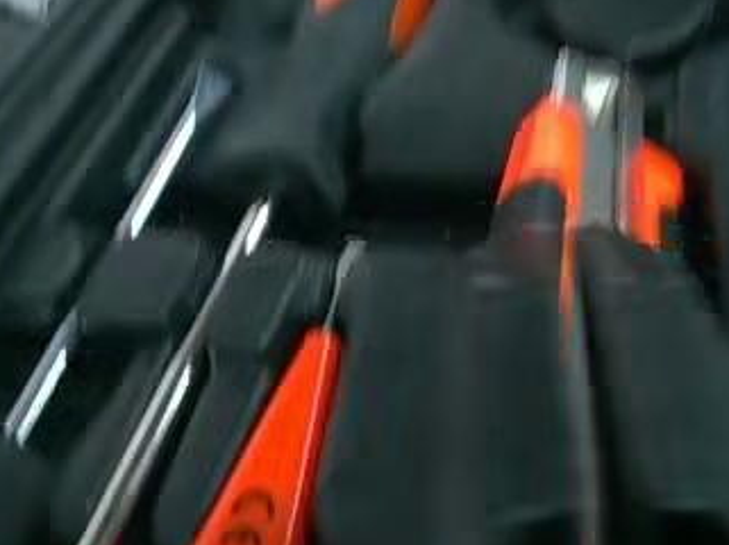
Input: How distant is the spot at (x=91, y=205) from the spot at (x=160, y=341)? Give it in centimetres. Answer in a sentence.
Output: The real-world distance between the spot at (x=160, y=341) and the spot at (x=91, y=205) is approximately 4 cm.
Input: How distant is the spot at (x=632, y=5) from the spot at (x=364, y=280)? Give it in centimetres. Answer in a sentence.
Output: The real-world distance between the spot at (x=364, y=280) and the spot at (x=632, y=5) is approximately 9 cm.
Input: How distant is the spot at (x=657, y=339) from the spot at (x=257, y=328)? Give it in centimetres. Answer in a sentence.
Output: The real-world distance between the spot at (x=257, y=328) and the spot at (x=657, y=339) is approximately 8 cm.
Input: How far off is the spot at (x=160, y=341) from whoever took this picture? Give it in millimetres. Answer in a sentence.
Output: Measured from the camera, the spot at (x=160, y=341) is 143 mm away.
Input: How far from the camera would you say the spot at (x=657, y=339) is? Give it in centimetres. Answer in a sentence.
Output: Measured from the camera, the spot at (x=657, y=339) is 7 cm away.
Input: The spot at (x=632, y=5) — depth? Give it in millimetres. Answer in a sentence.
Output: The spot at (x=632, y=5) lies at roughly 181 mm from the camera.
